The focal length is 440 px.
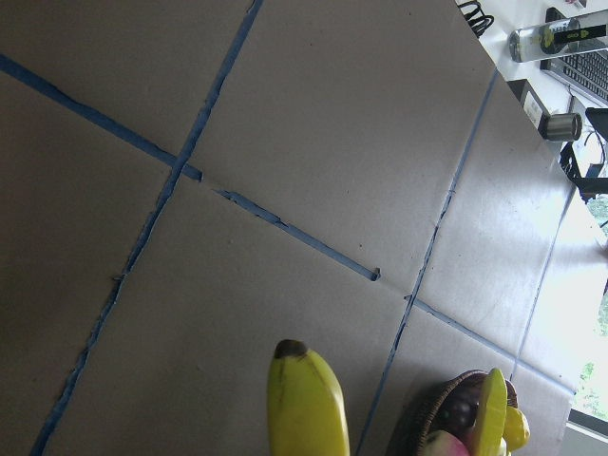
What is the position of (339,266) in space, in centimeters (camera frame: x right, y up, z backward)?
(4.3, -4.4, -53.6)

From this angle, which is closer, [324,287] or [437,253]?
[324,287]

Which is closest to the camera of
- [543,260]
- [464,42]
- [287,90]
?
[287,90]

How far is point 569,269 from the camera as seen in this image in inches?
39.54

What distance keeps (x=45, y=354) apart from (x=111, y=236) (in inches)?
4.08

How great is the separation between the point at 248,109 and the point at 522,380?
811mm

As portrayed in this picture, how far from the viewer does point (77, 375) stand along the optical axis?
35.8 cm

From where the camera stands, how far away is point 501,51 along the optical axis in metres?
0.89

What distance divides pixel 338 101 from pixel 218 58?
15.3 cm

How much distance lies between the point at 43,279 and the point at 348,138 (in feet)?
1.13

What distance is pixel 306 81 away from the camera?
0.47m

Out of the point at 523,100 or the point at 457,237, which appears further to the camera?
the point at 523,100

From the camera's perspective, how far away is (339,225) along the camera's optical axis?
0.53m

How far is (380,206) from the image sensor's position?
0.57 metres

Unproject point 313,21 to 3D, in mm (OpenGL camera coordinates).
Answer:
(10, 222, -468)

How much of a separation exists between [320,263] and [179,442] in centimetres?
23.4

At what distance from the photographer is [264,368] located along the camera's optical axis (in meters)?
0.48

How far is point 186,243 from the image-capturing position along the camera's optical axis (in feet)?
1.33

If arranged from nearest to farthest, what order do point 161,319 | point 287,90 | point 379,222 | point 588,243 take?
point 161,319
point 287,90
point 379,222
point 588,243

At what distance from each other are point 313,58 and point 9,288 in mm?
355

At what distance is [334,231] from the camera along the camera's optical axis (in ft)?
1.72

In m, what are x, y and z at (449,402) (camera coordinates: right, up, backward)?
(0.220, -0.260, -0.669)

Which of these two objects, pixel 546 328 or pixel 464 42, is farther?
pixel 546 328
